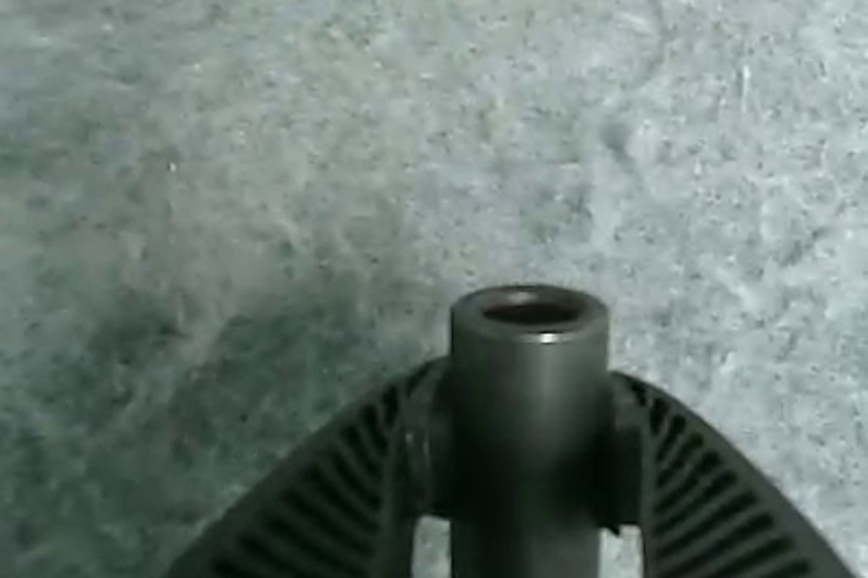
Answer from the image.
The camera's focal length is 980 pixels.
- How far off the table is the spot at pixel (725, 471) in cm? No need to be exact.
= 7
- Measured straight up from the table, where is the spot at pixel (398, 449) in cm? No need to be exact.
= 7
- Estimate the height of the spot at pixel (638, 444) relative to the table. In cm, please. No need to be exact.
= 6
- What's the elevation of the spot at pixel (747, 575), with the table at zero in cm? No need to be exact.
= 8
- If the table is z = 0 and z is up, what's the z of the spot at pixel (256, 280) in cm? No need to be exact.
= 0
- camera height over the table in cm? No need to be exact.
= 17
